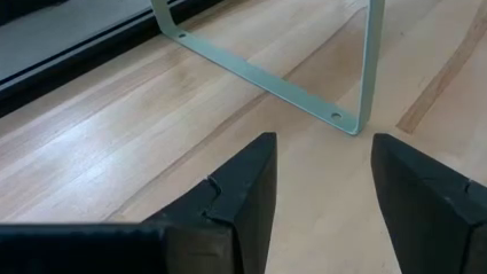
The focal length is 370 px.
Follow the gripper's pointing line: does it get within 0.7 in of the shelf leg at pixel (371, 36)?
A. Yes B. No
B

